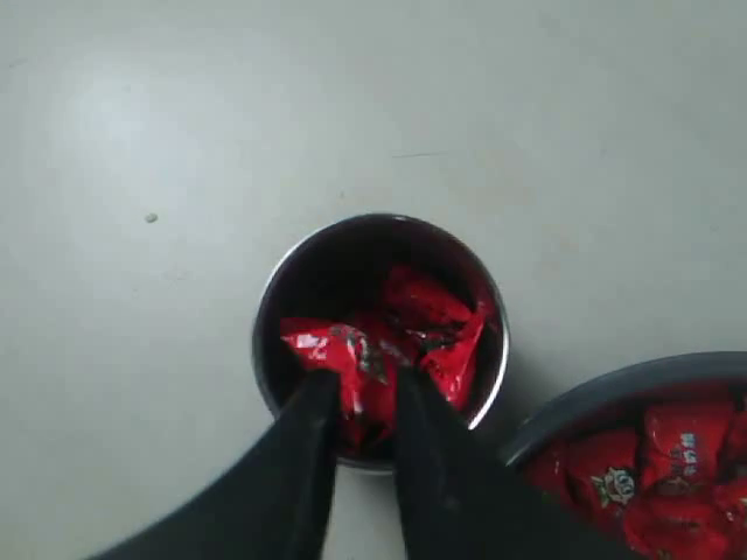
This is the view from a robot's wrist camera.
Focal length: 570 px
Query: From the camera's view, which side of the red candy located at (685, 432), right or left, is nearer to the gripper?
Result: Left.
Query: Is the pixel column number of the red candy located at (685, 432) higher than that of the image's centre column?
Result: Yes.
